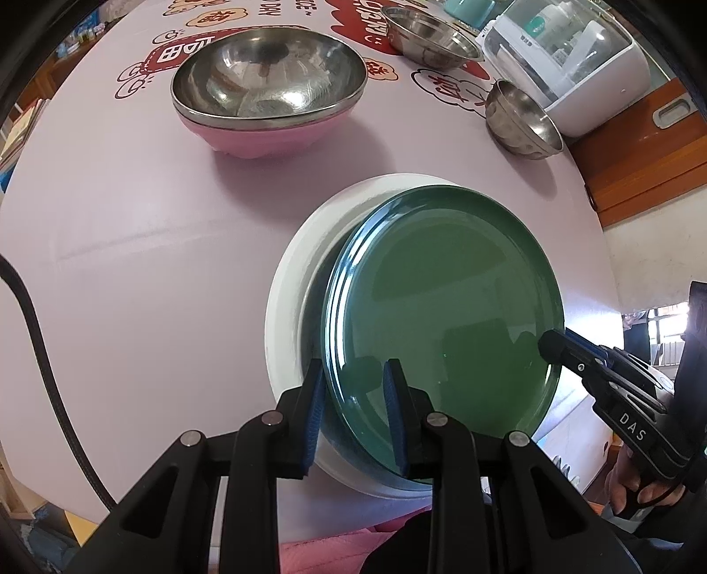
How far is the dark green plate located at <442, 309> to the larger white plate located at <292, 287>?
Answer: 8 cm
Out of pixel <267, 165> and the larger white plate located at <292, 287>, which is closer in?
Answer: The larger white plate located at <292, 287>
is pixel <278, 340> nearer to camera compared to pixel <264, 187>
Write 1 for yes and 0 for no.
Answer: 1
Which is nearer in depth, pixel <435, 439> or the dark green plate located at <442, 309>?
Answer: Pixel <435, 439>
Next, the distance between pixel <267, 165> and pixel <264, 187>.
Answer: 2 cm
